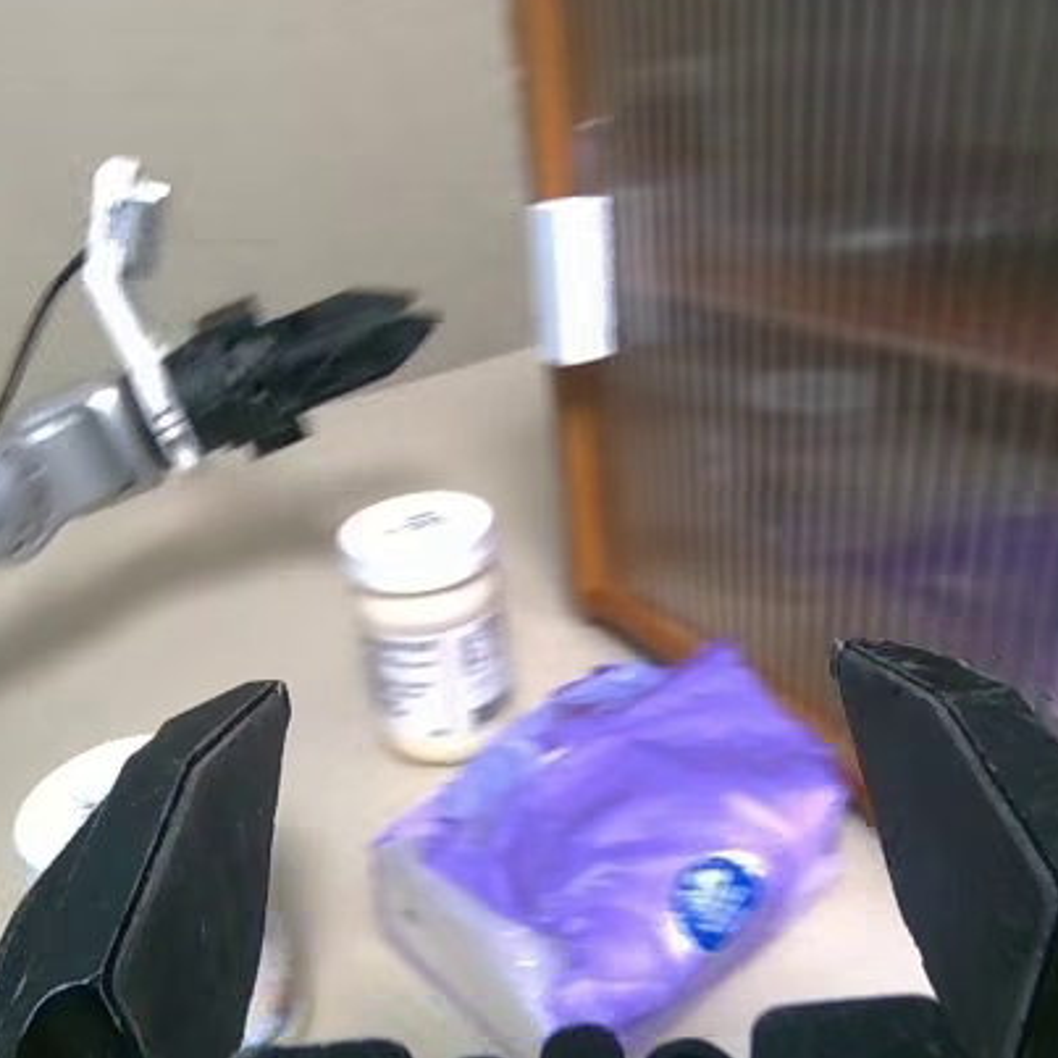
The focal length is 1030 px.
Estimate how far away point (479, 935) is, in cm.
27.1
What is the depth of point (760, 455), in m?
0.352
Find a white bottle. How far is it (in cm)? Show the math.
Pixel: (421, 552)
Endpoints: (412, 493), (443, 762)
Size in the image = sqrt((443 - 412)^2 + (762 - 493)^2) = 271 px
Actual size ≈ 10.3 cm
Distance from the camera = focal length * actual size / size in the image = 1030 * 10.3 / 271 = 39.1 cm
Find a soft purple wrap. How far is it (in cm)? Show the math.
Pixel: (652, 815)
Endpoints: (533, 714), (740, 960)
Size in the image = sqrt((740 - 533)^2 + (960 - 714)^2) = 322 px
Actual size ≈ 8.7 cm
Distance from the camera = focal length * actual size / size in the image = 1030 * 8.7 / 322 = 27.8 cm
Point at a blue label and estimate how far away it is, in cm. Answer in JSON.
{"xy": [718, 891], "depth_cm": 26.9}
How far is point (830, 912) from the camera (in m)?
0.302
